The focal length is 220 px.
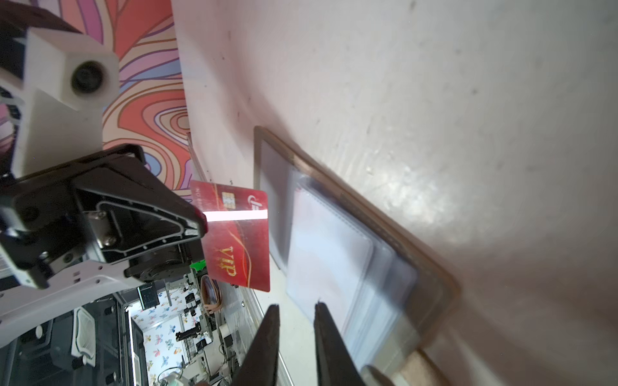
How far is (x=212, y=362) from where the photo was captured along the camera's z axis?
87.2 centimetres

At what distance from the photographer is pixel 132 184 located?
0.488 ft

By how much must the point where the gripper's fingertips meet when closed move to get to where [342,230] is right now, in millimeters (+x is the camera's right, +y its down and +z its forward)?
(21, -34, 5)

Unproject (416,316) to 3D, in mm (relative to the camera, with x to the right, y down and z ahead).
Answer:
(45, 44, 82)

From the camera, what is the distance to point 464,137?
6.1cm

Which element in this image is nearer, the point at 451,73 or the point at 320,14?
the point at 451,73

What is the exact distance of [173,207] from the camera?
14.9 centimetres

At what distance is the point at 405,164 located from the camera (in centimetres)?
7.8

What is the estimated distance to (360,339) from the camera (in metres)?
0.109

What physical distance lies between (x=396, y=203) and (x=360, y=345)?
74 mm

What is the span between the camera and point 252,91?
173 mm

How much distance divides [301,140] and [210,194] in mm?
68

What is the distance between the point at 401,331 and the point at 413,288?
2.1 cm

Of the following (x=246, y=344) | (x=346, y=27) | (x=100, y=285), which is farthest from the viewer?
(x=246, y=344)

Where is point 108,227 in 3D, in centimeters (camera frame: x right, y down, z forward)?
(-13.5, 2.3, 15.3)

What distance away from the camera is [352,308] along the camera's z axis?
0.352 feet

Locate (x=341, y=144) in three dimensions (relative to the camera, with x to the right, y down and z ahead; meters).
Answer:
(0.021, -0.021, 0.102)

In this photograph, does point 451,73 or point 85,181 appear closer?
point 451,73

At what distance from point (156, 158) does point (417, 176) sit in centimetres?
67.3

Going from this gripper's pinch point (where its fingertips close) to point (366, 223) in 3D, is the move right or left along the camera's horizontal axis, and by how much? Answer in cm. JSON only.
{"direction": "right", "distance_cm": 3.2}

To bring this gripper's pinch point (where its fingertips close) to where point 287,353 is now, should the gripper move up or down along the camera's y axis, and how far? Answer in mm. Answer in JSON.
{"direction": "down", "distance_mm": 129}

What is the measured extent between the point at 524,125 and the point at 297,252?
0.118 m

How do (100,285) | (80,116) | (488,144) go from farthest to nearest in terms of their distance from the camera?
1. (100,285)
2. (80,116)
3. (488,144)

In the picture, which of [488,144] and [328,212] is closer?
[488,144]

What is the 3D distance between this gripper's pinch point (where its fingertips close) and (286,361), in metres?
0.222

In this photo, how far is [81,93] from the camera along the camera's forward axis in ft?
0.407

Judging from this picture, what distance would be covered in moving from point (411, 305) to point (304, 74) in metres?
0.110
